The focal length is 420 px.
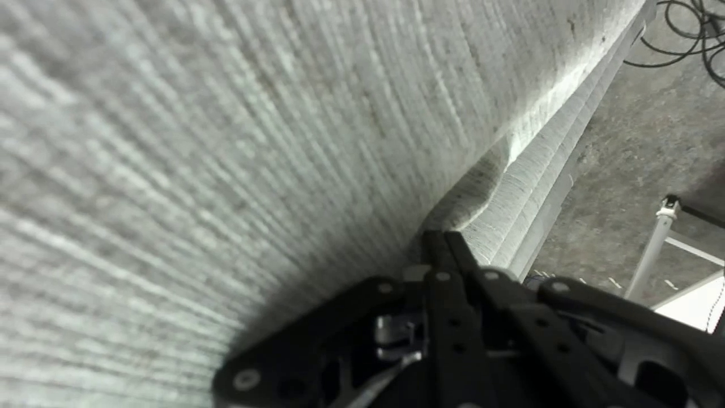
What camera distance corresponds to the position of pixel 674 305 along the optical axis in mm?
1310

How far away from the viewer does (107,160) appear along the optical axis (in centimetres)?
6.3

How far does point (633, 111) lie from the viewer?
6.135 feet

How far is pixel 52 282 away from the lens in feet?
0.209

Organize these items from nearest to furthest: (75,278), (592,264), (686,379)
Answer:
(75,278), (686,379), (592,264)

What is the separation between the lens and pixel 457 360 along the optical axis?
0.084 m

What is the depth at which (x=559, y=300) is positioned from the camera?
11.6cm

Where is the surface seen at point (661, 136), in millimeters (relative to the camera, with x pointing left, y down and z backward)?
(-1352, -316, -1900)

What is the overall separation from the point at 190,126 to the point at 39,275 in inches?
1.24

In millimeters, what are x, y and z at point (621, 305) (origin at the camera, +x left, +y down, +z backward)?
(-68, 27, -111)

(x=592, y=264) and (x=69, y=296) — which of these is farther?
(x=592, y=264)

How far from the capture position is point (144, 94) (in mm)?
63

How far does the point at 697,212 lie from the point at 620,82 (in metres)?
0.919

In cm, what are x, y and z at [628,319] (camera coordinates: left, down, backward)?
(-6.7, 2.9, -10.5)

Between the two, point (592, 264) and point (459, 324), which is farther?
point (592, 264)

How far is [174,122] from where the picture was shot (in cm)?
6.7

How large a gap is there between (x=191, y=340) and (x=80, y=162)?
43 mm

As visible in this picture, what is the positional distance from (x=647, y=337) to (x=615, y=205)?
281.8cm

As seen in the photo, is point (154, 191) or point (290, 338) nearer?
point (154, 191)

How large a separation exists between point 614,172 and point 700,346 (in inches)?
100.37

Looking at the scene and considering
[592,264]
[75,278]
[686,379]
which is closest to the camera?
[75,278]

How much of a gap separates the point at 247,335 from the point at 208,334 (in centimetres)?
1.2

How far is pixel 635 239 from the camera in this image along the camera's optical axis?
2692 millimetres
